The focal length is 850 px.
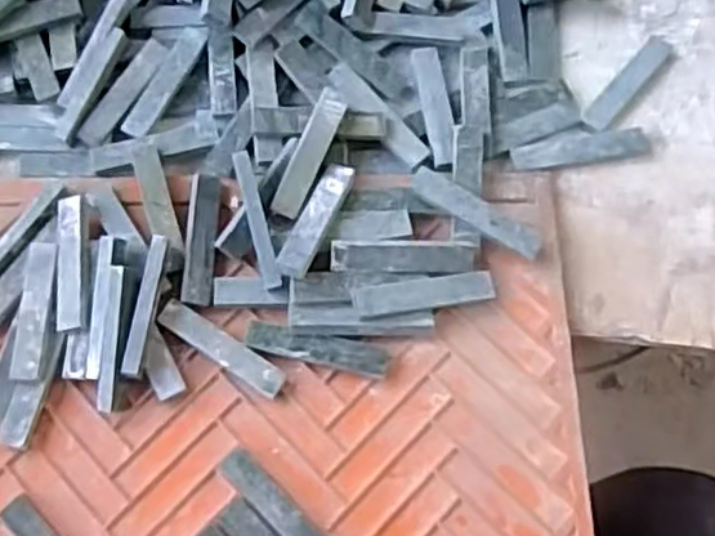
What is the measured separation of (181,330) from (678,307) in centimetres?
22.1

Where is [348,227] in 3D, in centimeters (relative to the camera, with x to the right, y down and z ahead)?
(-0.5, -1.9, 38.5)

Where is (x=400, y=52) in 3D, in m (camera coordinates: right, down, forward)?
(0.020, -0.108, 0.425)

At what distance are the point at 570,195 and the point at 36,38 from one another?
270mm

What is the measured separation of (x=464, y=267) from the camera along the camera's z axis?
0.39 meters

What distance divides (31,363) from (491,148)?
235mm

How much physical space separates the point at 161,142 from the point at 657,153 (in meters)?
0.24

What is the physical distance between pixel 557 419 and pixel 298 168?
0.16 metres

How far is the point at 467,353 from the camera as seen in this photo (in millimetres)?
387

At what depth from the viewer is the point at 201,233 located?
0.39 meters

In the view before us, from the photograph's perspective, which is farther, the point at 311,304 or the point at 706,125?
the point at 706,125

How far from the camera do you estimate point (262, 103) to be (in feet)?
1.32

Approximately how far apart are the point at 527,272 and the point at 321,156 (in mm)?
107

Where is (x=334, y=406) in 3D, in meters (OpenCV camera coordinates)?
(-0.011, 0.060, 0.377)

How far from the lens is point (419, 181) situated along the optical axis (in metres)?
0.39

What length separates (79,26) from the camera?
1.333 feet

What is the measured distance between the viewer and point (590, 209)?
0.41 metres

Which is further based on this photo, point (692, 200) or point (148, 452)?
point (692, 200)

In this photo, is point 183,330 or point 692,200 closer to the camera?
point 183,330

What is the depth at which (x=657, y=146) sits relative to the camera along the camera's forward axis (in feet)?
1.39

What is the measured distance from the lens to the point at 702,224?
0.41m
